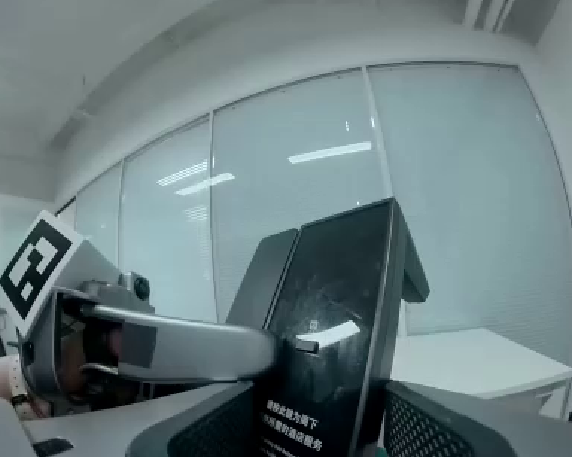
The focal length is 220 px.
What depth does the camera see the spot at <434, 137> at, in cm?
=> 101.1cm.
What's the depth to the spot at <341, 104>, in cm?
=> 120.7cm.
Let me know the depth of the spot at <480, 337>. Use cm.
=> 66.2cm.
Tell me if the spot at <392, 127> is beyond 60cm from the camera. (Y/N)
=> Y.
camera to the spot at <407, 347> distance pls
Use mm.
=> 753mm.
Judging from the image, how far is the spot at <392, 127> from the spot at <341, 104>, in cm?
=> 31.4cm.
